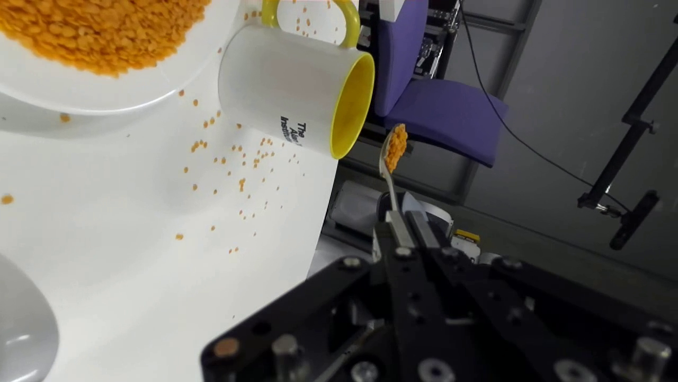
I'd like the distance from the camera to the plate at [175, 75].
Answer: about 20.7 cm
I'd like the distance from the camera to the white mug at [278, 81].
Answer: about 25.1 cm
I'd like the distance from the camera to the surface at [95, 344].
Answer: about 24.2 cm
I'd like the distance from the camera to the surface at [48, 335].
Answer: about 10.9 cm
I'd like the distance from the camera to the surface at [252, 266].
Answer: about 44.3 cm
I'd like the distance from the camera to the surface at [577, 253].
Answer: about 244.4 cm
